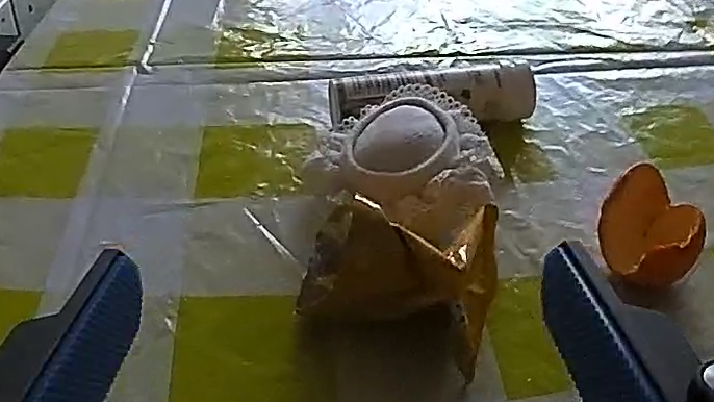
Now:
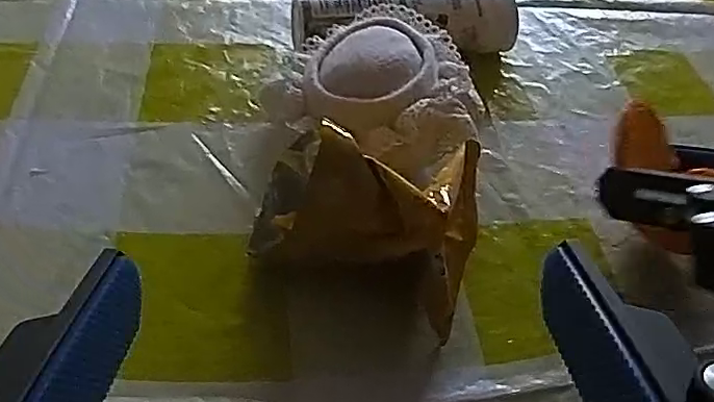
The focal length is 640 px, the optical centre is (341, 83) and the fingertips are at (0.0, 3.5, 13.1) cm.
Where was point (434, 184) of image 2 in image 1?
[454, 245]
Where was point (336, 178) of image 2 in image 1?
[365, 244]
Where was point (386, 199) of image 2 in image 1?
[411, 260]
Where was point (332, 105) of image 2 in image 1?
[365, 179]
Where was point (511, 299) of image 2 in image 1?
[530, 343]
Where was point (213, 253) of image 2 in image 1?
[265, 311]
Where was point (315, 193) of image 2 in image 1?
[350, 257]
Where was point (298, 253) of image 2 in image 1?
[338, 310]
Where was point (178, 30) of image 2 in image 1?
[226, 113]
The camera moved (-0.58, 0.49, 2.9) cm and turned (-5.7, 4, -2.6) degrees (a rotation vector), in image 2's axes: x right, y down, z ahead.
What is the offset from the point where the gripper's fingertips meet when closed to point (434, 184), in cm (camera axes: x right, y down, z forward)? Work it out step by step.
In image 1: (454, 245)
Lens distortion: small
Without the rotation = (454, 245) rotated by (5.7, -4, 2.6) degrees = (401, 181)
Shift in x = 401 - 434 = -33 px
Pixels from centre = 401 - 341 = 60 px
Depth = (focal length * move right - pixels from centre * move ahead) / shift = (640 * (-0.58) - 60 * 2.9) / (-33) = (-371.2 - 174) / (-33) = -545.2 / (-33) = 16.5 cm
Right of the camera = (x - centre x) * depth / focal length = (434 - 341) * 16.5 / 640 = 2.4 cm
Down from the camera = (y - centre y) * depth / focal length = (184 - 83) * 16.5 / 640 = 2.6 cm
From the fingertips = (right, down, depth) - fingertips = (2.4, 2.6, 16.5) - (0.0, 3.5, 13.1) = (2.4, -0.9, 3.4) cm
Would closing now pinch that exact spot? no
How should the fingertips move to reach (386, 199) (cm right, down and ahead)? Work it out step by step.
In image 1: (411, 260)
Lens distortion: small
Without the rotation = (411, 260) rotated by (5.7, -4, 2.6) degrees = (359, 194)
Shift in x = 359 - 386 = -27 px
Pixels from centre = 359 - 341 = 18 px
Depth = (focal length * move right - pixels from centre * move ahead) / shift = (640 * (-0.58) - 18 * 2.9) / (-27) = (-371.2 - 52.2) / (-27) = -423.4 / (-27) = 15.7 cm
Right of the camera = (x - centre x) * depth / focal length = (386 - 341) * 15.7 / 640 = 1.1 cm
Down from the camera = (y - centre y) * depth / focal length = (199 - 83) * 15.7 / 640 = 2.8 cm
From the fingertips = (right, down, depth) - fingertips = (1.1, 2.8, 15.7) - (0.0, 3.5, 13.1) = (1.1, -0.7, 2.6) cm
Would closing now pinch that exact spot? no
